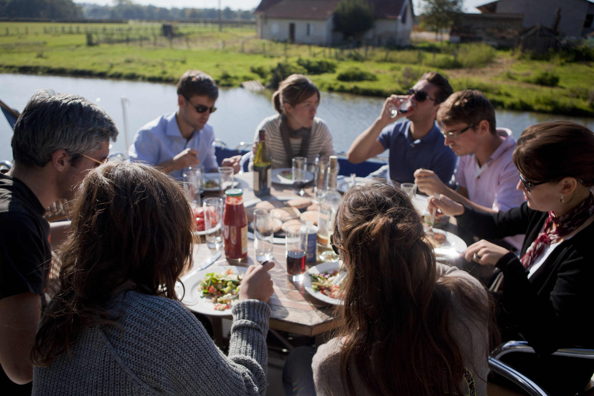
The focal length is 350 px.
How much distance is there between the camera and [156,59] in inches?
1181

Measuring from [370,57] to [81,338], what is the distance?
102 ft

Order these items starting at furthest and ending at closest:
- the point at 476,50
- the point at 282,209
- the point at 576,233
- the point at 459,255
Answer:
1. the point at 476,50
2. the point at 282,209
3. the point at 459,255
4. the point at 576,233

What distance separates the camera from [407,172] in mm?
3379

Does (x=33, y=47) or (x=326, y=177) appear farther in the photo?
(x=33, y=47)

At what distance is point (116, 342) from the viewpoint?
89cm

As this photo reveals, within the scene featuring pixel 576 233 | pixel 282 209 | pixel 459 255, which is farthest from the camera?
pixel 282 209

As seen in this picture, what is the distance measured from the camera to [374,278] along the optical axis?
0.96 meters

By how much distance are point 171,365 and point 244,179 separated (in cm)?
220

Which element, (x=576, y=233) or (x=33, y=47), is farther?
(x=33, y=47)

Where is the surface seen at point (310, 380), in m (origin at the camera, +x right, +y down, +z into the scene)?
(0.06, 0.81, 1.54)

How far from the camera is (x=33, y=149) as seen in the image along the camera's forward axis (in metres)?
1.45

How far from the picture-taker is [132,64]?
91.3 feet

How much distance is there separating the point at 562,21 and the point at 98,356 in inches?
203

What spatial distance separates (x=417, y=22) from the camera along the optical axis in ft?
116

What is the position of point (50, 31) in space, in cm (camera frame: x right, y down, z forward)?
(-1354, -914, 1916)

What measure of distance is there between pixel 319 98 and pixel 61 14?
1077 centimetres

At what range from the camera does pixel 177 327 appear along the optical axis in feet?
3.05

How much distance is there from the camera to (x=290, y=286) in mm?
1658

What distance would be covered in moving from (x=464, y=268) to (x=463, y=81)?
22313 mm

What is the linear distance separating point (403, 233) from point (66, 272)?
937mm

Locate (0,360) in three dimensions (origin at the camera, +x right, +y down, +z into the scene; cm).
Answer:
(-102, 56, 120)

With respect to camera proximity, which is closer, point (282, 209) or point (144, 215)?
point (144, 215)
